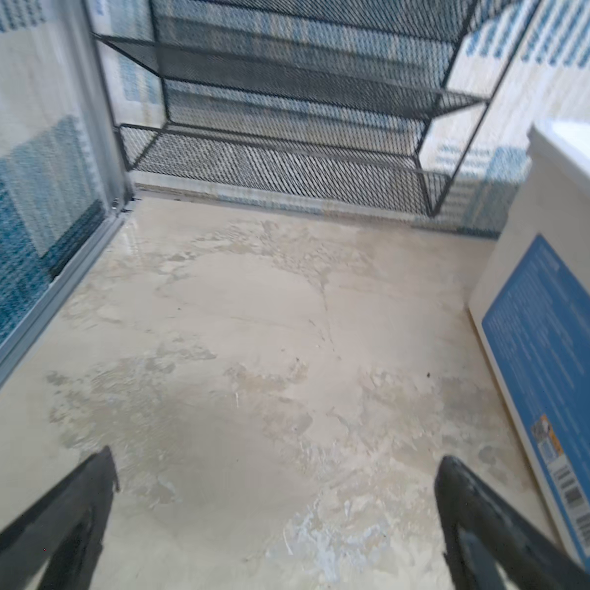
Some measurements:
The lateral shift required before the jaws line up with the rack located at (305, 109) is 4.2 centimetres to the right.
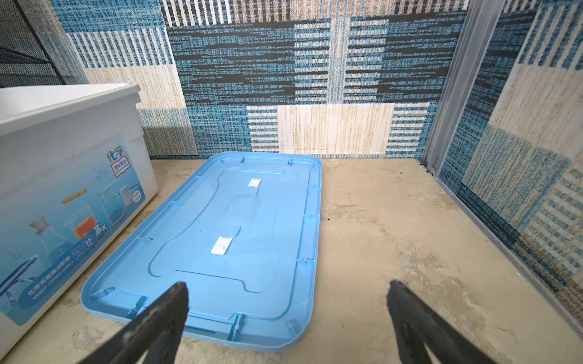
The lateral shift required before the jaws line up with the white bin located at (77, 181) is 23.3 centimetres to the left.
